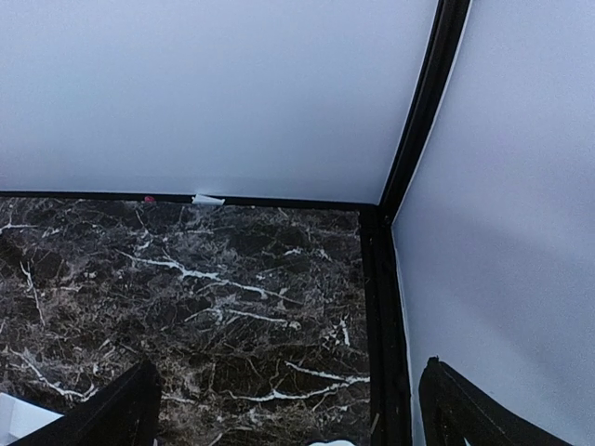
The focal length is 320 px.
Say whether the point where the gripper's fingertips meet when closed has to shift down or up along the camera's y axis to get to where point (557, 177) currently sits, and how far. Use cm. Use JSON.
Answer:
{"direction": "up", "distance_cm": 8.7}

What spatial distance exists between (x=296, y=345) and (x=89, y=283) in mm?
352

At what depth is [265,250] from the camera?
0.510 metres

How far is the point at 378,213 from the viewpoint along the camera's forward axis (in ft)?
1.916

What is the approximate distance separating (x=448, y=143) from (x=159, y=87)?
42.1 centimetres

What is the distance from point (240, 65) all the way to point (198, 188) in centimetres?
26.3

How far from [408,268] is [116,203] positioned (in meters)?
0.551

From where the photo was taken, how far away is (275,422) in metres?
0.348

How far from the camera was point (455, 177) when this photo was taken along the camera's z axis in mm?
357

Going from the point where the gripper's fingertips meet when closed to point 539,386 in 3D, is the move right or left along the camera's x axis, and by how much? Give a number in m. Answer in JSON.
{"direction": "right", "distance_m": 0.192}

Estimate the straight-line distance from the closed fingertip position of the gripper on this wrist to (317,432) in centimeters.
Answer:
32.5

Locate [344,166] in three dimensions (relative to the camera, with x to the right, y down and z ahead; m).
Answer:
(0.095, -0.098, 0.537)

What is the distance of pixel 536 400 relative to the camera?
168 millimetres

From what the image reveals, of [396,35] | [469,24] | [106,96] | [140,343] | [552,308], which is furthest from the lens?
[106,96]

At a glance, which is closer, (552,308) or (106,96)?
(552,308)

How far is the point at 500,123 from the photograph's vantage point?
0.842ft

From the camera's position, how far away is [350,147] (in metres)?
0.503

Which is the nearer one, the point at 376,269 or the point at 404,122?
the point at 404,122

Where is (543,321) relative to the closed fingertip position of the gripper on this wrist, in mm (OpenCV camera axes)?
(196, 24, 89)

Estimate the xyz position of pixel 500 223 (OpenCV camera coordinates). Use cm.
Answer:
(20.2, 0.0, 25.8)

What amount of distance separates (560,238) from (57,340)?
0.630 metres

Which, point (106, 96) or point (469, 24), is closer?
point (469, 24)

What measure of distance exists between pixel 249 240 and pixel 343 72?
299mm

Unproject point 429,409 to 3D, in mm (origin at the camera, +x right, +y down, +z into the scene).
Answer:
(45, 59, 83)

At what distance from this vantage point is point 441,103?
1.281ft

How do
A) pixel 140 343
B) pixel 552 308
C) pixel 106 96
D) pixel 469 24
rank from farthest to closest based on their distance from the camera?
pixel 106 96 → pixel 140 343 → pixel 469 24 → pixel 552 308

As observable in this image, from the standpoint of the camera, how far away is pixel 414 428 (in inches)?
13.46
